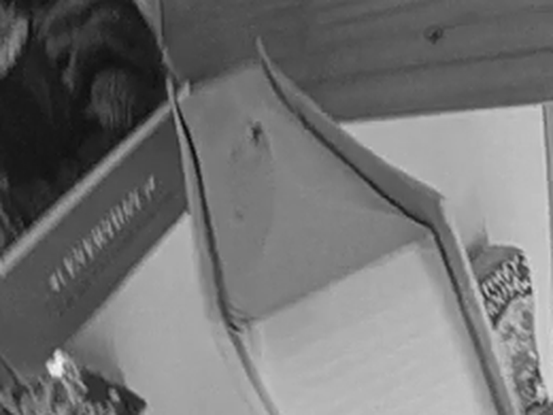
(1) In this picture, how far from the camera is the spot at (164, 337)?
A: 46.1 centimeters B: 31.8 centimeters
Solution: A: 46.1 centimeters
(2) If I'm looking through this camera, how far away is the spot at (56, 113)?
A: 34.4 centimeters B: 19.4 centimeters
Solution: A: 34.4 centimeters
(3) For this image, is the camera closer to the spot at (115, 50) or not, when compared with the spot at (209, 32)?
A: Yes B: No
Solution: A: Yes
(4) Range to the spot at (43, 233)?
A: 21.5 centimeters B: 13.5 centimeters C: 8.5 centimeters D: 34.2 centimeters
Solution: D: 34.2 centimeters
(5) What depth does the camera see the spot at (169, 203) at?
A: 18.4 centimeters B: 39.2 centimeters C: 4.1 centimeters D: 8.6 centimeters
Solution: B: 39.2 centimeters
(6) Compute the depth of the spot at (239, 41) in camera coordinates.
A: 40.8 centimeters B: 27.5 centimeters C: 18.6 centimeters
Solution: A: 40.8 centimeters
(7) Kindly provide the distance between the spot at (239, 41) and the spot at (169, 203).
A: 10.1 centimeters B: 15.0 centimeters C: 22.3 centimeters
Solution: A: 10.1 centimeters
